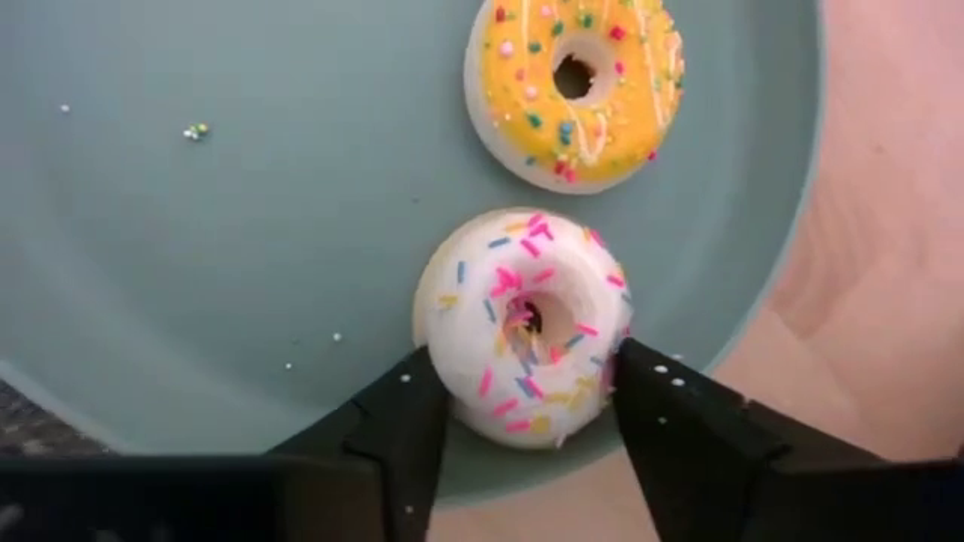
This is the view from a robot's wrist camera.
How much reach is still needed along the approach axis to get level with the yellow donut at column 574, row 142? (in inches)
The yellow donut at column 574, row 142 is 0.3 inches ahead.
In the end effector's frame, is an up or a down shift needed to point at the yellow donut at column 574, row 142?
Go up.
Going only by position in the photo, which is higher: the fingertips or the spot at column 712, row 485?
In the photo, the fingertips appear higher than the spot at column 712, row 485.
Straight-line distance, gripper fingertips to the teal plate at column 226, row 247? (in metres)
About 0.067 metres.
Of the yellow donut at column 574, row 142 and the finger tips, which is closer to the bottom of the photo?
The finger tips are nearer the bottom of the photo than the yellow donut at column 574, row 142.
